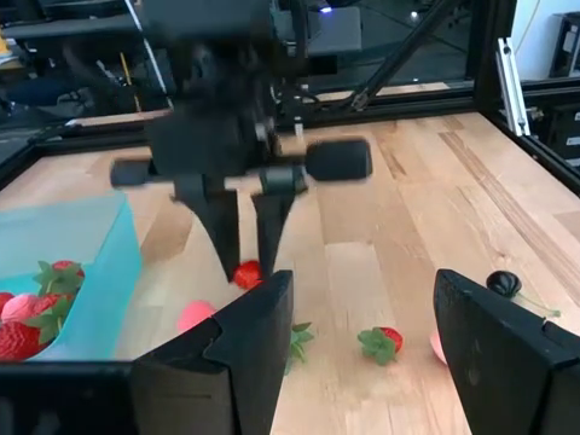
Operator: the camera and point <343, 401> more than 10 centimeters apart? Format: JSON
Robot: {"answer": true}
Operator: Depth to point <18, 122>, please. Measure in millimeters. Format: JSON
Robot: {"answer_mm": 3242}
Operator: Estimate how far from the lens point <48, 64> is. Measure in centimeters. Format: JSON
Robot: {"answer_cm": 101.4}
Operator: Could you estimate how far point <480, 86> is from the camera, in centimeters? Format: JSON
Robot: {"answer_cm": 59.9}
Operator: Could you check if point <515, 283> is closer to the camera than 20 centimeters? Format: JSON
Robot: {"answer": false}
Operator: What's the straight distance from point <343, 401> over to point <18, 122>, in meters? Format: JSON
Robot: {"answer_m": 3.767}
